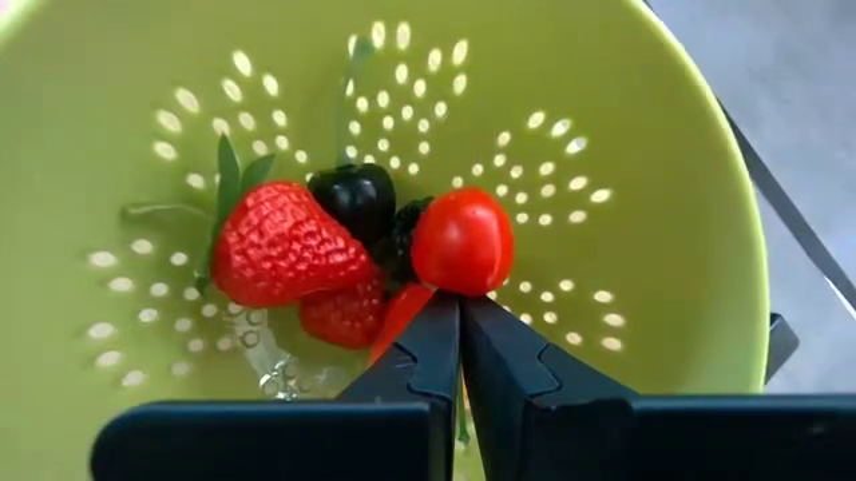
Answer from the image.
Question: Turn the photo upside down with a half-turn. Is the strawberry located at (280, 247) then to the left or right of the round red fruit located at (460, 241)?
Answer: Right.

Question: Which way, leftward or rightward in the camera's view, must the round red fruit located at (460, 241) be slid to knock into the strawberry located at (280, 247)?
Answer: Leftward.

